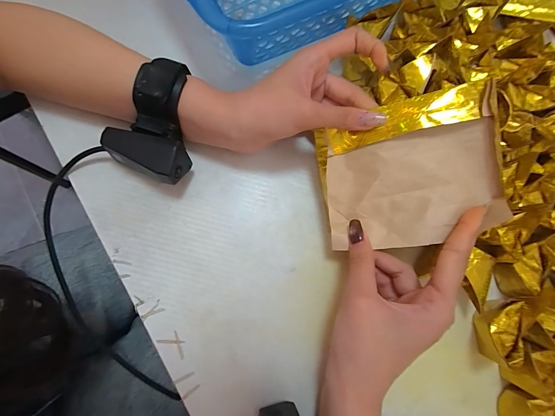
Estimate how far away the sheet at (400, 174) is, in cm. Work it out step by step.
Edges: (323, 188), (496, 159)
True size ≈ 13.6 cm
Size in pixels = √((496 - 323)² + (188 - 159)²) = 175 px
Focal length ≈ 300 px
Distance from the camera = focal length × true size / size in pixels = 300 × 13.6 / 175 = 23.3 cm
